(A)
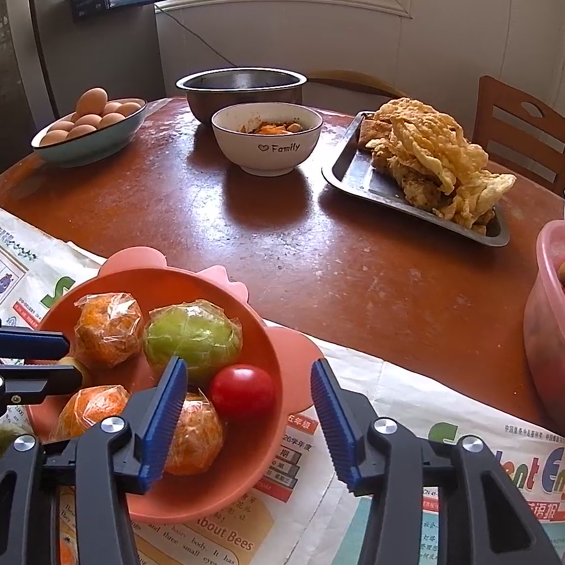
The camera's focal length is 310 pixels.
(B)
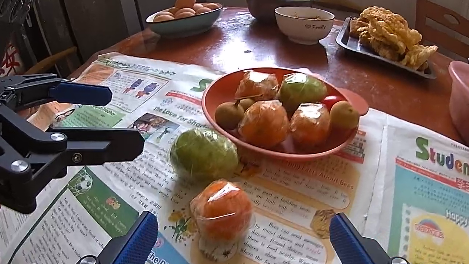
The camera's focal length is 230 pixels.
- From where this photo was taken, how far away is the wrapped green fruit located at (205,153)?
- Approximately 163 mm
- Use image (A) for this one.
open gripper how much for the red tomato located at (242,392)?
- Approximately 29 mm
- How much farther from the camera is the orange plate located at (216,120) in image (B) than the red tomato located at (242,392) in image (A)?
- 74 mm
